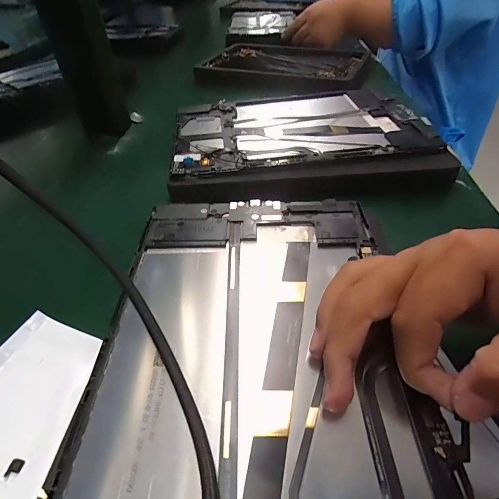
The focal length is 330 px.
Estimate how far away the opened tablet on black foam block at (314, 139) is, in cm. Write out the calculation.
Edge pixels: (167, 183), (458, 161)
True span ~ 29.1 cm
Span in the image = sqrt((458 - 167)**2 + (183 - 161)**2) = 292 px
Depth = focal length * true span / span in the image = 330 * 29.1 / 292 = 32.9 cm
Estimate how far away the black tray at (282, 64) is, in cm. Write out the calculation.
Edge pixels: (193, 67), (363, 77)
True span ~ 27.0 cm
Span in the image = sqrt((363 - 193)**2 + (77 - 67)**2) = 170 px
Depth = focal length * true span / span in the image = 330 * 27.0 / 170 = 52.4 cm
